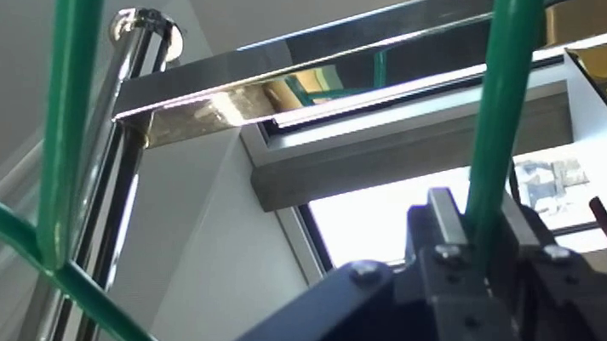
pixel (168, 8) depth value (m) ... 2.32
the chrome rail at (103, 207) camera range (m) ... 0.24
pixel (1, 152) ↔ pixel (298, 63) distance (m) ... 1.31
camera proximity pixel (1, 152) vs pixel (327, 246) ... pixel (1, 152)
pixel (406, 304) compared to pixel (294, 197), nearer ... pixel (406, 304)
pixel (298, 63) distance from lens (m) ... 0.24
